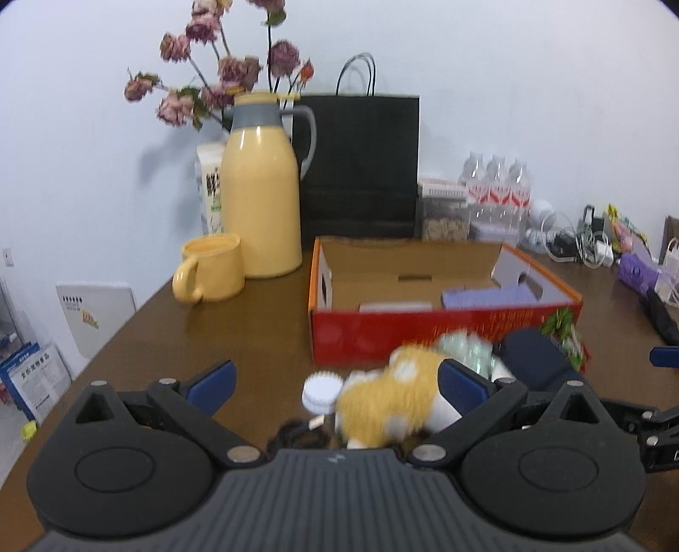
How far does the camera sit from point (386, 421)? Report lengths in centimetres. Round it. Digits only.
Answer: 21
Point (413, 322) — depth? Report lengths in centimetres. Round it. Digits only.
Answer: 29
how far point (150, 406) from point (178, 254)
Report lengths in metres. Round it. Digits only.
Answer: 0.82
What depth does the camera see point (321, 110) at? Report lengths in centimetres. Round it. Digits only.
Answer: 56
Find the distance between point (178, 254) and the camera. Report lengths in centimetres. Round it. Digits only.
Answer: 80
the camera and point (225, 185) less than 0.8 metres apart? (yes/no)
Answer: yes
